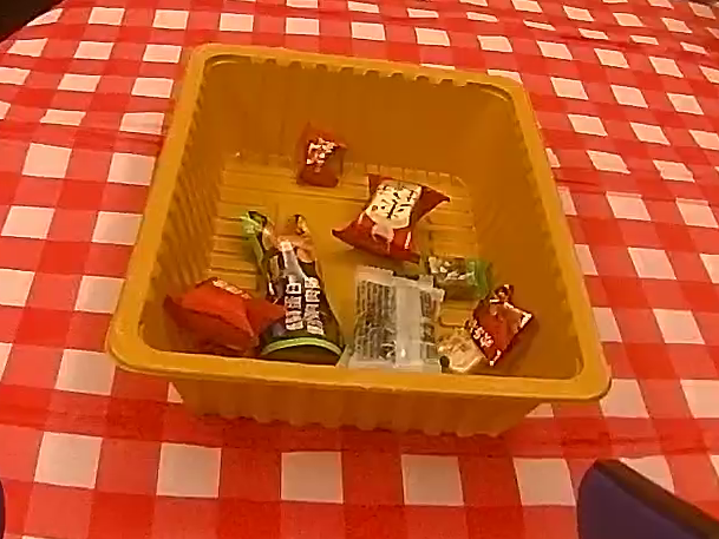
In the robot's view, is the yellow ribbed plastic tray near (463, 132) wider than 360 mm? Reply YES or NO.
NO.
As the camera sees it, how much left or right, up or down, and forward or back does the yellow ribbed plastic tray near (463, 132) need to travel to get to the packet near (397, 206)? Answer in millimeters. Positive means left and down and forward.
53, 53, -67
